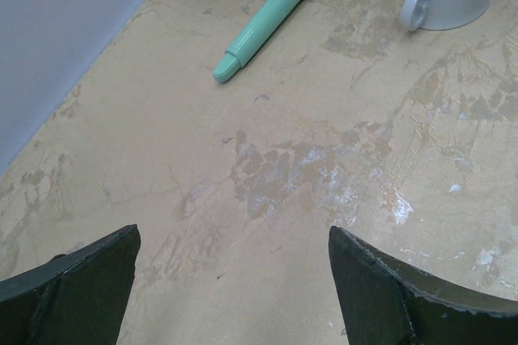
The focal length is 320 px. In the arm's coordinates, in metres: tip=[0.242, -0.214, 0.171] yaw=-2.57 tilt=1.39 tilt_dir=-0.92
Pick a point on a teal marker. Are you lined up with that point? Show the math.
Teal marker: at (259, 33)
Spot straight below the gripper: (306, 297)
Offset right in the image ≈ -0.026 m
Offset up in the image ≈ 0.324 m
Image right, in the arm's axes = (cos(yaw), sin(yaw)) = (cos(-2.57), sin(-2.57)) = (-0.841, -0.541)
Image up, in the arm's axes = (-sin(yaw), cos(yaw)) = (0.541, -0.841)
Move = offset right × image right + offset up × image up = -0.026 × (-0.841, -0.541) + 0.324 × (0.541, -0.841) = (0.197, -0.258) m
New position = tip + move = (0.242, -0.214) + (0.197, -0.258) = (0.439, -0.472) m
Length of the move = √(0.197² + (-0.258)²) = 0.325 m
Lined up (within 0.02 m)? 0.325 ≥ 0.02, so no
